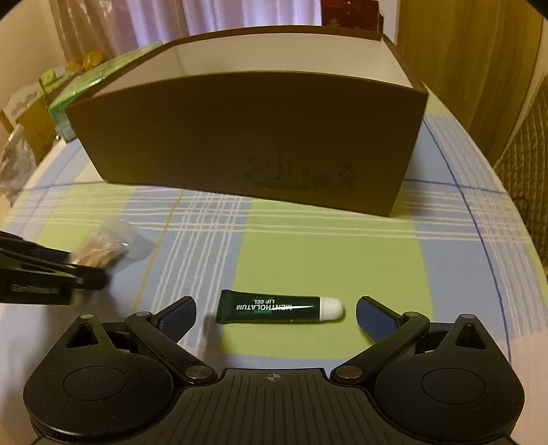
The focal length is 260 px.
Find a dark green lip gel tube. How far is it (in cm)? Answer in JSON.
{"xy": [274, 306], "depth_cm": 15.7}
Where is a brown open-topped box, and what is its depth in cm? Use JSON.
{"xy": [239, 136], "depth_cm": 18.0}
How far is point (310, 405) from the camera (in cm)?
4.6
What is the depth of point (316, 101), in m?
0.14
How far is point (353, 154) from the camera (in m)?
0.17
